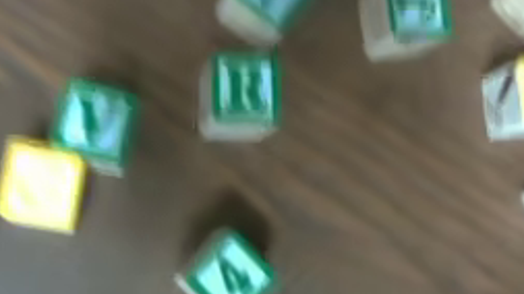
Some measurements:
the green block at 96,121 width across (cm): 3.2
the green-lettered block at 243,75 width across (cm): 3.4
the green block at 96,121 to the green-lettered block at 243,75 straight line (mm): 65
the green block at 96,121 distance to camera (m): 0.275
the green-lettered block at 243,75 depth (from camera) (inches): 11.3
